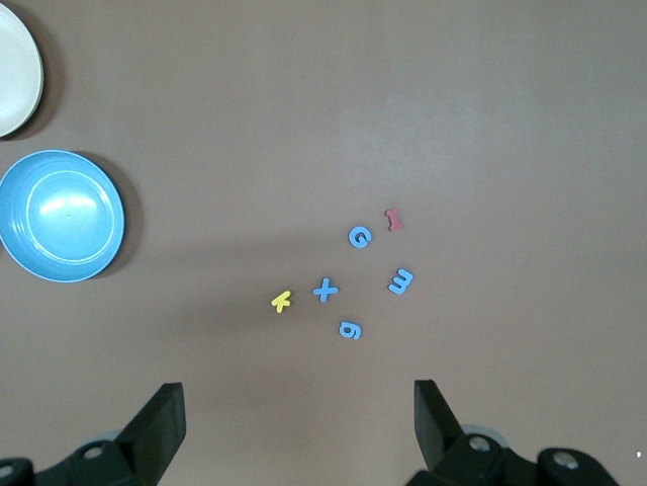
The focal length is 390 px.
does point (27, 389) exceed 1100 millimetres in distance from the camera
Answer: No
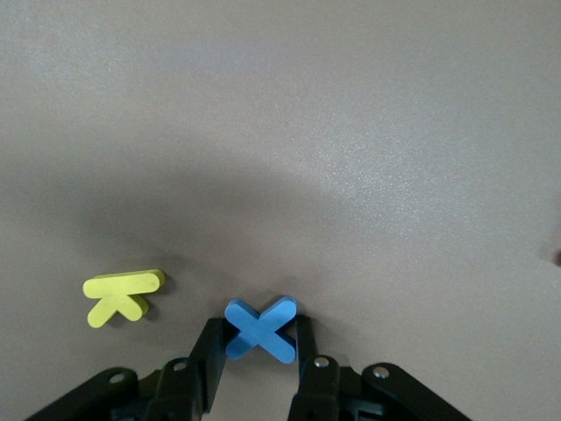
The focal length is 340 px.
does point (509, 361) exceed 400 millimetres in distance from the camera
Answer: No
